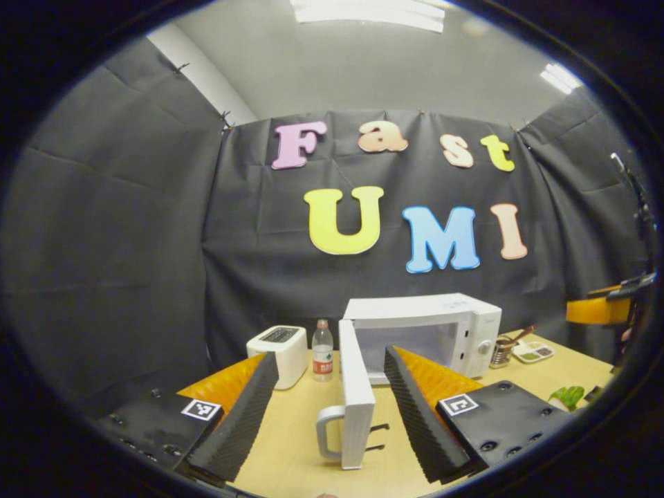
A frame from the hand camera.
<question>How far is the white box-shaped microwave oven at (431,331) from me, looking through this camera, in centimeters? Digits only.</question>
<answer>62.0</answer>
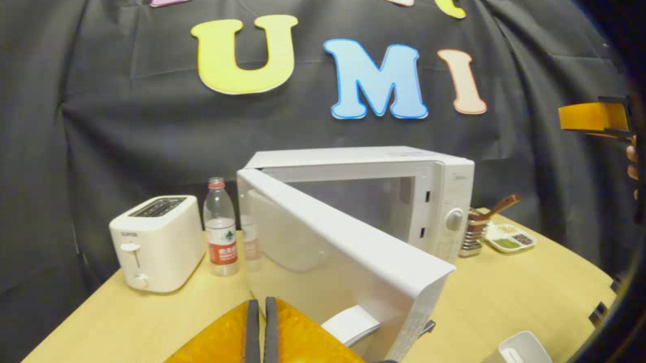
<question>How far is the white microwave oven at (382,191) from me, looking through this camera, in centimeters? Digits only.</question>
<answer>60.5</answer>
